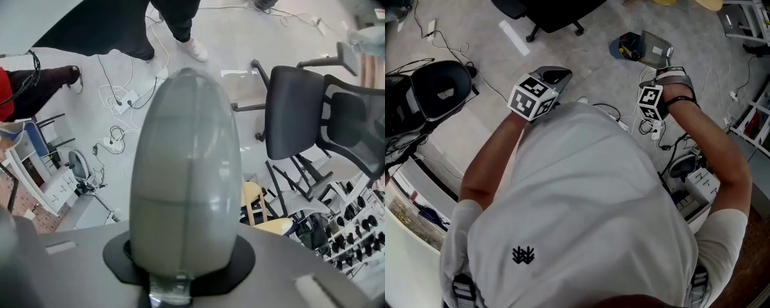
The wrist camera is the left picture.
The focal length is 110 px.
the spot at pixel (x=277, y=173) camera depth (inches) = 48.4
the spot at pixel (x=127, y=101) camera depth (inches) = 30.4
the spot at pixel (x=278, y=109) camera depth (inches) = 17.9
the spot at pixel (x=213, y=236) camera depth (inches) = 1.7
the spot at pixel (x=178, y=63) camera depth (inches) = 27.3
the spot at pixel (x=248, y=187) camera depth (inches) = 38.0
